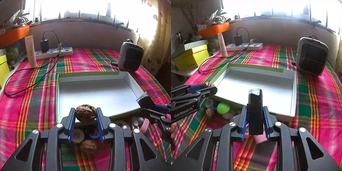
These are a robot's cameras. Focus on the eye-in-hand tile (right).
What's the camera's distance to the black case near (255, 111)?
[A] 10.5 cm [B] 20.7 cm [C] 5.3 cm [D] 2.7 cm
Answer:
A
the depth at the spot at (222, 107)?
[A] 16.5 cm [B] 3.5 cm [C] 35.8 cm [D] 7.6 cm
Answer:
A
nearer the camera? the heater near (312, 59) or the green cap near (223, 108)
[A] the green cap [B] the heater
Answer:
A
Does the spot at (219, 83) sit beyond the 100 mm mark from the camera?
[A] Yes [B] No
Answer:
A
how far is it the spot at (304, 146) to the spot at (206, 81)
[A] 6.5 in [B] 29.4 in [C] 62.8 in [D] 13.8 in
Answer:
D
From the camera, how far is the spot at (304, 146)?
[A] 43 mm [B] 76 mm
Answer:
A
